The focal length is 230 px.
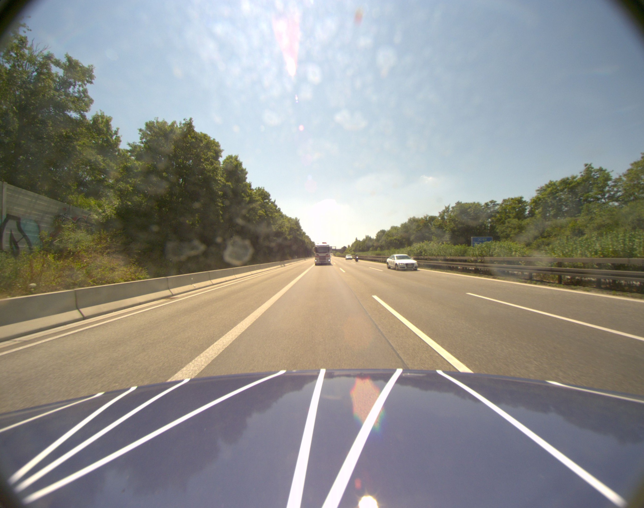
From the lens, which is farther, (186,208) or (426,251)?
(426,251)

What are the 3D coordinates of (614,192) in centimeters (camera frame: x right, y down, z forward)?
(4485, -991, 3485)

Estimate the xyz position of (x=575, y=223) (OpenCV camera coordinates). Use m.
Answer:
(37.30, -4.95, 33.41)

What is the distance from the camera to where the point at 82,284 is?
9776 mm

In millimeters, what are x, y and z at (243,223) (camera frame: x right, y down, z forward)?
(-10140, -4206, 28768)

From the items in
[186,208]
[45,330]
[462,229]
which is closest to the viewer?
[45,330]

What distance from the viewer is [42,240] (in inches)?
404

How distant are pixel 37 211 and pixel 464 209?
65.0 metres

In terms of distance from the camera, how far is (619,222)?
2750cm

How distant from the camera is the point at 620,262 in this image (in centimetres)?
760

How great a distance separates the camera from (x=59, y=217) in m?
11.3

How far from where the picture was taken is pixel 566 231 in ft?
114

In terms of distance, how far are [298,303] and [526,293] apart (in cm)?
857

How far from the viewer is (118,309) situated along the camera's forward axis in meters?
7.13

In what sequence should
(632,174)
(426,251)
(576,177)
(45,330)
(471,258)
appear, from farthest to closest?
(576,177) → (632,174) → (426,251) → (471,258) → (45,330)

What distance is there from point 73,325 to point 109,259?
333 inches

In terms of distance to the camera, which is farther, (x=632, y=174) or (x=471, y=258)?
(x=632, y=174)

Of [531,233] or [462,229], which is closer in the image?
[531,233]

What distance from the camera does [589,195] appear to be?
36528mm

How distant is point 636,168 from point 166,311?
179ft

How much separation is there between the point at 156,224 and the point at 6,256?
314 inches

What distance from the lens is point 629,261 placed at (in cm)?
758

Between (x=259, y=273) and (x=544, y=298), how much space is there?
20.0 meters
